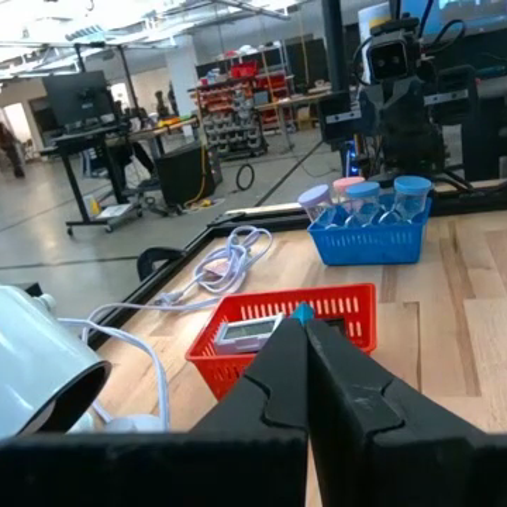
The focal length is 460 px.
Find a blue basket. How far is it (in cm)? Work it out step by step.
Pixel: (382, 244)
Edge pixels: (319, 254), (424, 230)
Span in pixels = sqrt((424 - 319)**2 + (254 - 230)**2) = 108 px
True span ~ 13.8 cm
Depth = focal length * true span / span in pixels = 460 * 13.8 / 108 = 58.8 cm
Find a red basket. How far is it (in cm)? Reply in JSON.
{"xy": [344, 302], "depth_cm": 43.4}
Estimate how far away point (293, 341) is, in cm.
9.2
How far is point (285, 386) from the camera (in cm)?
7.2
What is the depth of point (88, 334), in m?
0.522
